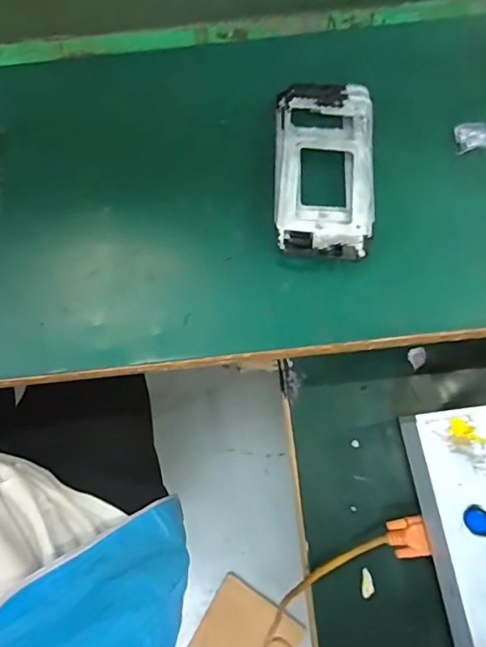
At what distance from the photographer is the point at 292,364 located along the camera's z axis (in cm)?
52.8

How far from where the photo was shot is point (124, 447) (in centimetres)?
55.6

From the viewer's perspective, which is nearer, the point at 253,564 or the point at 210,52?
the point at 210,52

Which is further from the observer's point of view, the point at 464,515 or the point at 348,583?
the point at 348,583

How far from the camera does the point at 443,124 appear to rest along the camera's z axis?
17.57 inches

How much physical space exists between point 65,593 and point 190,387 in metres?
0.78

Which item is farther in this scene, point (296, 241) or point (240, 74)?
point (240, 74)

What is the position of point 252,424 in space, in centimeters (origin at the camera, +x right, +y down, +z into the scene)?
(1.3, 22.6, 111.1)

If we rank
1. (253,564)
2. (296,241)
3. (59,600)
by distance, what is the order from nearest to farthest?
(59,600) → (296,241) → (253,564)

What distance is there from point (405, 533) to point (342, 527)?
0.06m

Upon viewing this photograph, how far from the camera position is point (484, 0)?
19.43 inches

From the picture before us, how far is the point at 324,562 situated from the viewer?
483 millimetres

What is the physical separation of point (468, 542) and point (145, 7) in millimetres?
760

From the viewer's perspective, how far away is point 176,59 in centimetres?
46.5

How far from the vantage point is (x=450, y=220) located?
1.405 ft

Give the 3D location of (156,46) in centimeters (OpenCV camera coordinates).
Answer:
(-8.7, -27.4, 45.1)

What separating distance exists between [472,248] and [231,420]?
2.535 feet

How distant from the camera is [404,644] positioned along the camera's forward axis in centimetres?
48.0

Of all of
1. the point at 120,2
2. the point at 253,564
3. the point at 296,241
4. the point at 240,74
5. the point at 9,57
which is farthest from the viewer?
the point at 253,564

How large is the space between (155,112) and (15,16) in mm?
314

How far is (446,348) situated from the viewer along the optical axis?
546 mm

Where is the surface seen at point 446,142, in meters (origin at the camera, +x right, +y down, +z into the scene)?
(0.178, -0.163, 0.443)

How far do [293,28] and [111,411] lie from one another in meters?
0.47
